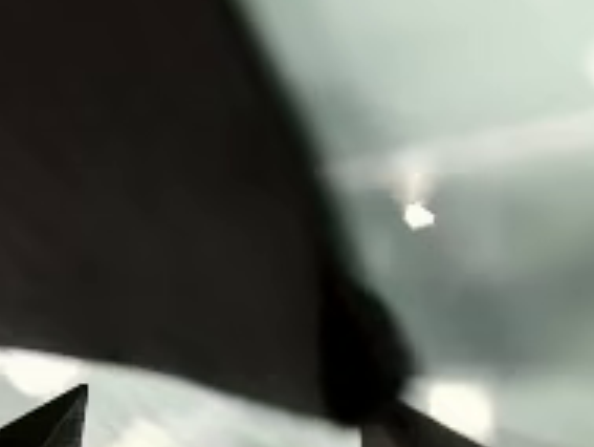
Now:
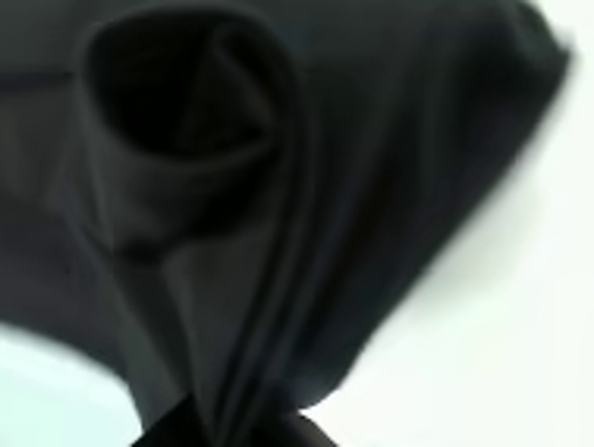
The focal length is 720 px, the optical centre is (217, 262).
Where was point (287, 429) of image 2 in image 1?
on the gripper
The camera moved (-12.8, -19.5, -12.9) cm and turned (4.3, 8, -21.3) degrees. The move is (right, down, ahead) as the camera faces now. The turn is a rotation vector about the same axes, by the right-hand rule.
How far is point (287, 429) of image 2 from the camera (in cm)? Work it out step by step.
In image 1: it moves with the camera, so can't triangulate
Estimated depth ≈ 16.2 cm
